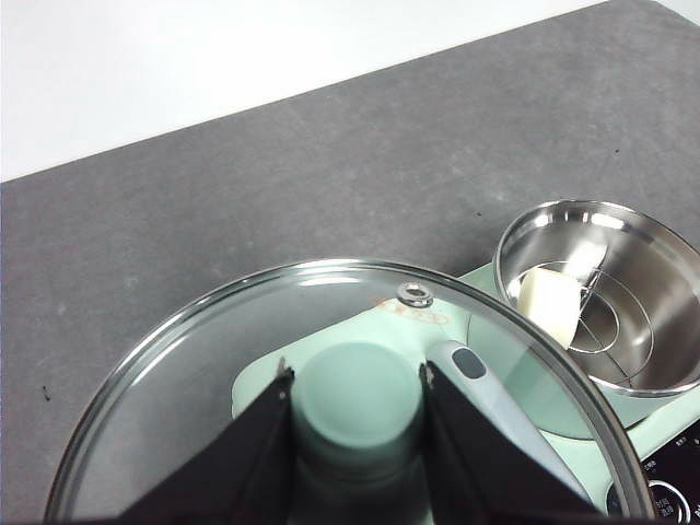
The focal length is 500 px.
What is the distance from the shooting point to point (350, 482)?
0.09 m

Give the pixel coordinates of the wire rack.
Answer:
(613, 322)

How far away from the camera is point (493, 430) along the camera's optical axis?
0.317ft

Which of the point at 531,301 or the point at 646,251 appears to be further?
the point at 646,251

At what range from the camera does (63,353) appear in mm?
442

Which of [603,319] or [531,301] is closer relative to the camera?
[531,301]

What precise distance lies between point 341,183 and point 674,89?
1.688ft

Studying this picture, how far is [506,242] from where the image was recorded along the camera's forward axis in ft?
1.18

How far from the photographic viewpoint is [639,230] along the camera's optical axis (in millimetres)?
387

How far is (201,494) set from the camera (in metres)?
0.08

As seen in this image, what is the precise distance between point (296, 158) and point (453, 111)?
0.23m

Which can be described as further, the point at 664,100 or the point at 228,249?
the point at 664,100

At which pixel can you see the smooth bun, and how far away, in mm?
[549, 307], 344 mm

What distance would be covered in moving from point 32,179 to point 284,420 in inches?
23.29

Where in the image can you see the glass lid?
(220, 373)

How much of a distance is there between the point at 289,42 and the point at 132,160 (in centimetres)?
23.6

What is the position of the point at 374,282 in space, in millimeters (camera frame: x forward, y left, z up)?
(177, -6, -7)

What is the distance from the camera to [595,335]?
15.79 inches

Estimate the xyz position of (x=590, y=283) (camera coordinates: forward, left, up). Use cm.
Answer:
(40.8, -18.9, -1.7)

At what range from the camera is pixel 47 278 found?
0.49 metres
